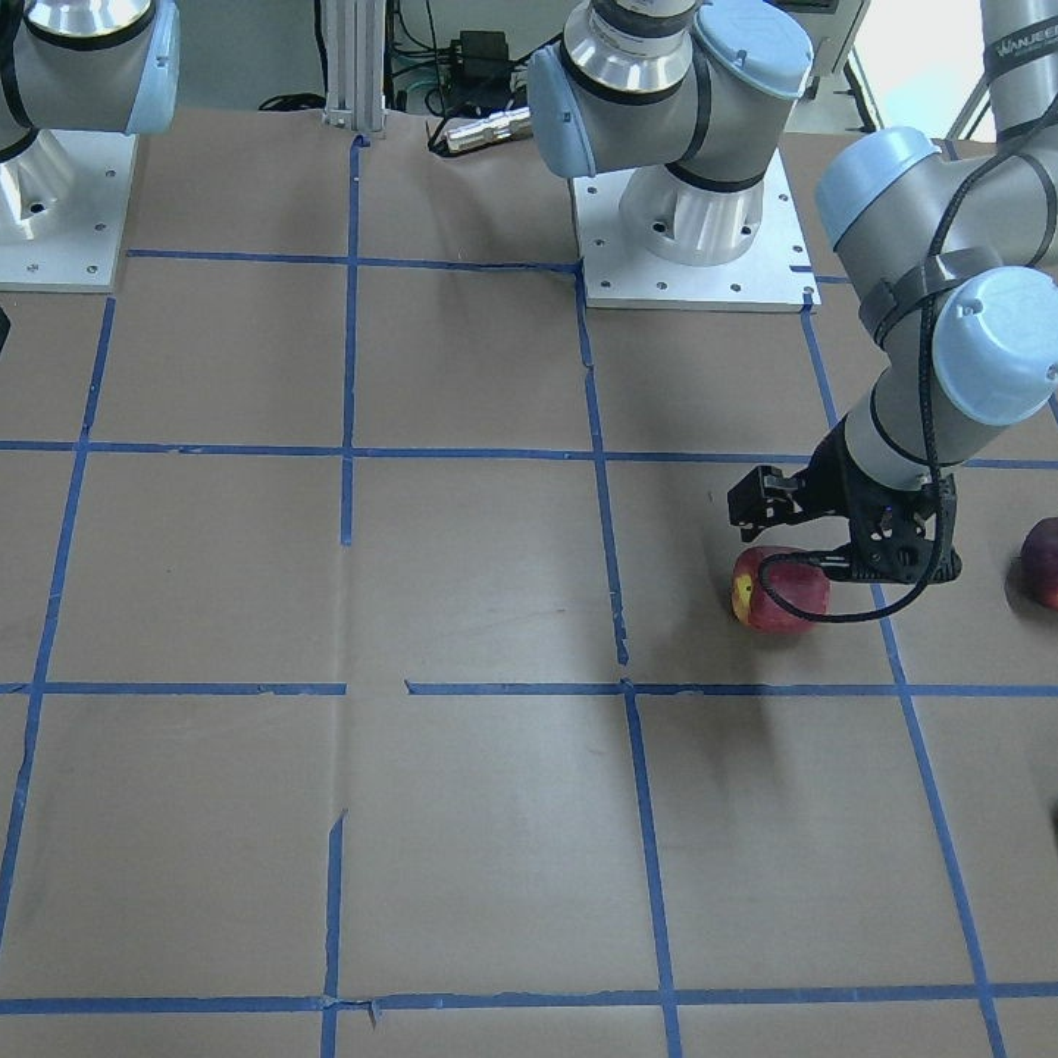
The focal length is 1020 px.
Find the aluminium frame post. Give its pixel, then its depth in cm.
(354, 30), 108.9 cm
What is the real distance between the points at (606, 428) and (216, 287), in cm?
42.6
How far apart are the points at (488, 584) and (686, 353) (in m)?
0.345
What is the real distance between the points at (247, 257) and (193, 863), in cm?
62.8
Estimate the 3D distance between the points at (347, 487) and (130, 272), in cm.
35.0
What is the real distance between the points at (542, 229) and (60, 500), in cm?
58.9
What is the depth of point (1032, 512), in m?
0.977
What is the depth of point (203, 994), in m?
0.731
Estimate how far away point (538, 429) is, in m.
0.993
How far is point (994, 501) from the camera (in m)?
0.983
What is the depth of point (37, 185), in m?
1.045
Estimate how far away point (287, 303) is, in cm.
105.0
